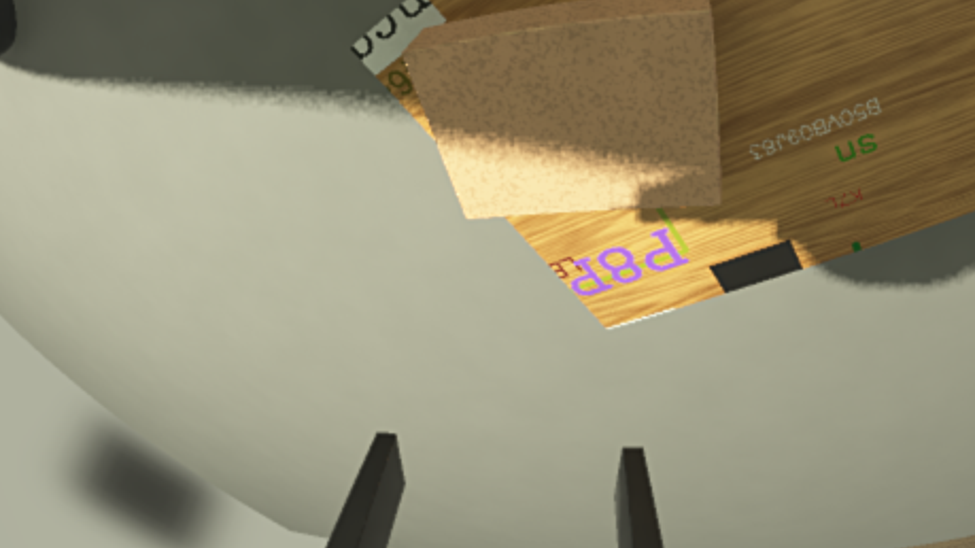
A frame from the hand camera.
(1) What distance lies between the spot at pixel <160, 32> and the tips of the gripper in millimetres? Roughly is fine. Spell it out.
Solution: two hundred ninety millimetres
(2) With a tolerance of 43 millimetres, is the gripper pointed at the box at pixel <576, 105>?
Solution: nope
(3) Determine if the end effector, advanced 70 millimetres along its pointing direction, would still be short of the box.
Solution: yep
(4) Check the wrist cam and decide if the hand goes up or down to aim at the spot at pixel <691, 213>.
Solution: up
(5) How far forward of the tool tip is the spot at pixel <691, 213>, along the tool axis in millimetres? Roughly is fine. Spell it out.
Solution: one hundred fifty-seven millimetres
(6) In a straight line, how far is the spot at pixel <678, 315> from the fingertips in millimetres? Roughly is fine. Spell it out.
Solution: two hundred twelve millimetres
